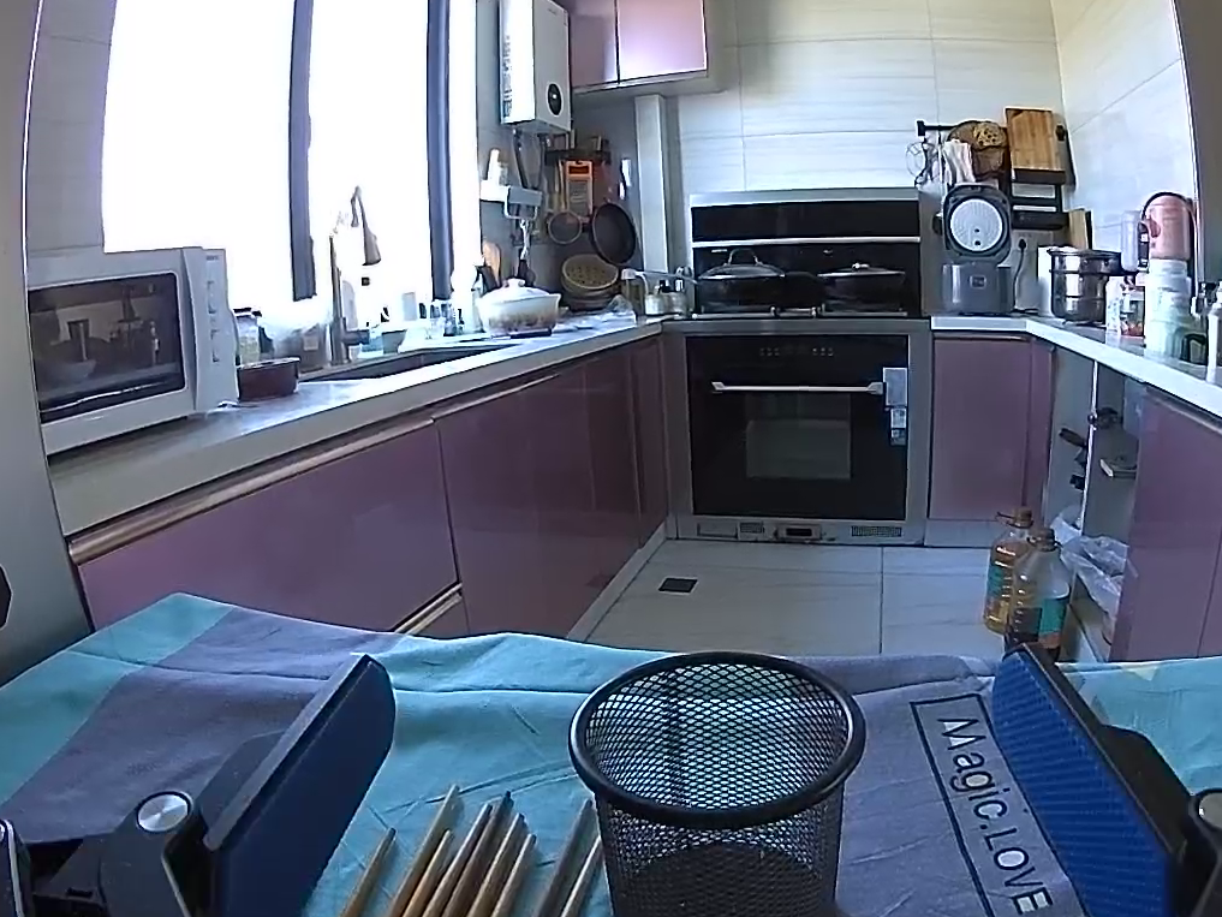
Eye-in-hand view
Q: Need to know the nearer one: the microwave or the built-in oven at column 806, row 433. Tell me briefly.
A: The microwave, I think.
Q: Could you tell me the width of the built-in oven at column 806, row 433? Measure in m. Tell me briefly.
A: Probably around 0.8 m.
